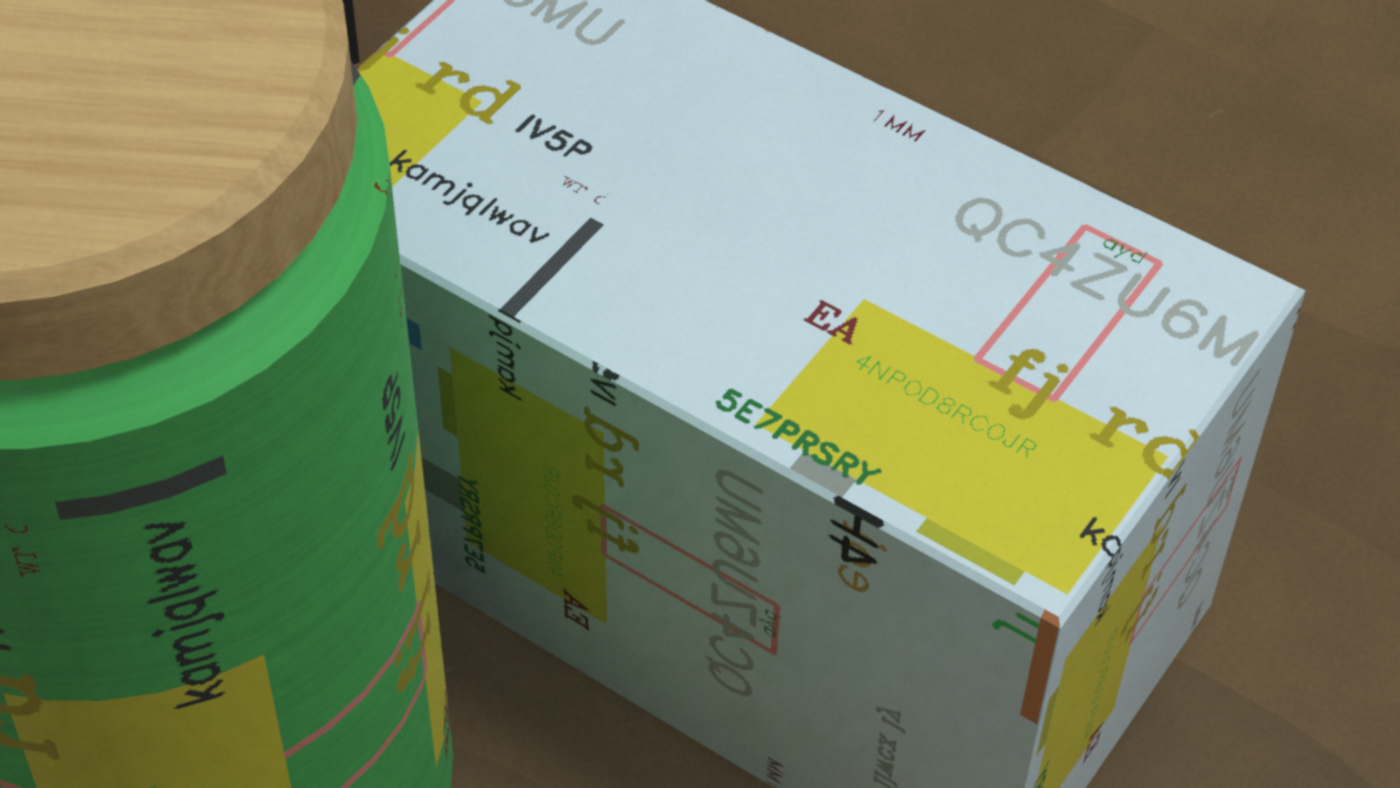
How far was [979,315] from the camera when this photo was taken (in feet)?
1.084

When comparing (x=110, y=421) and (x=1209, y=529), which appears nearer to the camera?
(x=110, y=421)

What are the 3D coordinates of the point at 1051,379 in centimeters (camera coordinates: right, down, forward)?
(4.4, -0.2, 32.4)

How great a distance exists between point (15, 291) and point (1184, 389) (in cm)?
15.0

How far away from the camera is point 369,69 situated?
35.7 cm

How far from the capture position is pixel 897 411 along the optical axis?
1.051ft

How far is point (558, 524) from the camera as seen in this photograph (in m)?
0.356

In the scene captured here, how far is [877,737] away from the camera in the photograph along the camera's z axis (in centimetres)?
34.3

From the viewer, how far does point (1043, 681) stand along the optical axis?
0.311 m

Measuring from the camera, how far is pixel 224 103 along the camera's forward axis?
251mm

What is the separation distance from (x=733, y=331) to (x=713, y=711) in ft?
0.212

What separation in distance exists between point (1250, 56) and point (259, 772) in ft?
0.805

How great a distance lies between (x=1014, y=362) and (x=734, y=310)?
0.036 metres

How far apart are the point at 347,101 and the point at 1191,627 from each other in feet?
0.583

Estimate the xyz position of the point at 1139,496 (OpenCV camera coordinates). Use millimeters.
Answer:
(53, 12, 313)

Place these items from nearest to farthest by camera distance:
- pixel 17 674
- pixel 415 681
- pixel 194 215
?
1. pixel 194 215
2. pixel 17 674
3. pixel 415 681

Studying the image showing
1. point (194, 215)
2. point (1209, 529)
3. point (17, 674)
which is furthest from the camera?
point (1209, 529)

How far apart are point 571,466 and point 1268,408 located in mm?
95

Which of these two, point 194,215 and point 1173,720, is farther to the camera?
point 1173,720

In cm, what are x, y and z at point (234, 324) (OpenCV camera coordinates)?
(-4.6, -0.7, 25.5)

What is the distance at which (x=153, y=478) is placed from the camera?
0.845 feet

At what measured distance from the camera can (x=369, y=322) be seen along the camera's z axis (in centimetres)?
27.2
